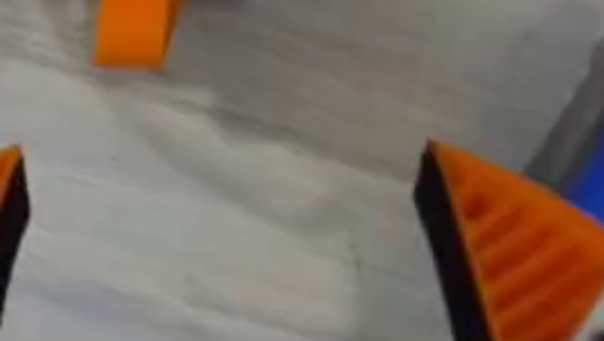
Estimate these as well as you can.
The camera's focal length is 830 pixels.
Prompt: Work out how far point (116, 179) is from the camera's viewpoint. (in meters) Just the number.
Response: 0.347

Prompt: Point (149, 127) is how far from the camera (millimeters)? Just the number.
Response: 337

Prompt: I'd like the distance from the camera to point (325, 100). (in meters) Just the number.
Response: 0.335

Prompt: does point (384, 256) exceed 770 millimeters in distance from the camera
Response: No.

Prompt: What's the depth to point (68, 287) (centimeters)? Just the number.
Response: 37.1

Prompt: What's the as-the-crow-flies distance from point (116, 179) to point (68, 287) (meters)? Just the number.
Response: 0.062

